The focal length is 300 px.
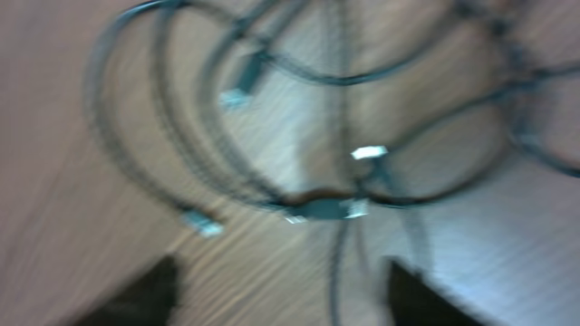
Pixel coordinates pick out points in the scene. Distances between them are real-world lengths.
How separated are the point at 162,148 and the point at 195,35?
0.284ft

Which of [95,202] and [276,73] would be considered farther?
[95,202]

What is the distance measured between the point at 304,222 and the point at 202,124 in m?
0.103

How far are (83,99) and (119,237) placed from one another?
0.388 ft

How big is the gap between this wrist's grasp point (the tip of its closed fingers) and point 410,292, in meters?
0.039

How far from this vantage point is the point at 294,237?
21.7 cm

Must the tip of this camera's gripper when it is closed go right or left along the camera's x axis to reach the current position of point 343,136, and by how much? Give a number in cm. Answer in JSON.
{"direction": "right", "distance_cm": 3.7}

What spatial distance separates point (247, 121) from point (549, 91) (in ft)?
0.594

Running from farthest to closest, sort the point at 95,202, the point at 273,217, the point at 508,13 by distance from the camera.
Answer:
the point at 95,202 > the point at 273,217 > the point at 508,13

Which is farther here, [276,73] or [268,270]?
[268,270]

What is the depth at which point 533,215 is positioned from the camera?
0.180 metres

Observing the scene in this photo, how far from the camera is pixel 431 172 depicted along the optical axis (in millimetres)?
188

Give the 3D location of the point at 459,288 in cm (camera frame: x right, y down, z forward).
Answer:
(11.8, 8.7, 20.0)

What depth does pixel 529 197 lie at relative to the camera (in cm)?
17.9

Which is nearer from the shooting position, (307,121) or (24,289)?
(307,121)

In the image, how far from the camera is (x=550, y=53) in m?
0.161

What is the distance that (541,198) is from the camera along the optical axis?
6.98 inches

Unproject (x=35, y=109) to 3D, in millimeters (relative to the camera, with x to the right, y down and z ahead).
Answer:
(-209, -44, 242)

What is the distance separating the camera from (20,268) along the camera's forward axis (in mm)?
286

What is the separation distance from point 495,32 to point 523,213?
111mm

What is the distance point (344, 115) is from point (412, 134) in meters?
0.044

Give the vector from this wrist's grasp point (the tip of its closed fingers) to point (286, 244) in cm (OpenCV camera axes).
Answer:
(0.0, 2.7, 12.5)

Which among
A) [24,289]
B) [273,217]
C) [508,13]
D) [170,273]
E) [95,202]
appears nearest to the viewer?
[170,273]

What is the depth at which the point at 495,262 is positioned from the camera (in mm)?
191

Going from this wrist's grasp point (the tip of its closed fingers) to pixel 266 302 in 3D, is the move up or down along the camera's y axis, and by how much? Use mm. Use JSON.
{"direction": "down", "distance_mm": 78}

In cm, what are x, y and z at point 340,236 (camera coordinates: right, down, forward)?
(3.8, 5.4, 21.0)

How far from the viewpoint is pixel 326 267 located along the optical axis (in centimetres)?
21.7
